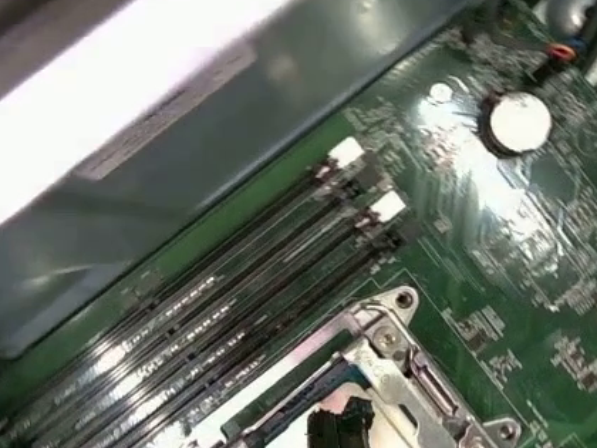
Is the coin battery located at (519,120) more than 110 mm from where the picture was taken? (Y/N) Y.
How far off is the spot at (360,97) from whoever took this picture? 189 mm.
Determine whether the spot at (387,74) is located at a distance greater than 90 mm from the camera. (Y/N) Y.
What's the z-distance of the spot at (174,374) from the camera? 185 mm.
does the spot at (101,337) sit further than 100 mm away from the lens
(Y/N) Y.
What distance is the spot at (383,310) from the camera at? 184 mm.
What's the camera depth reading for the spot at (287,172)? 185 mm.
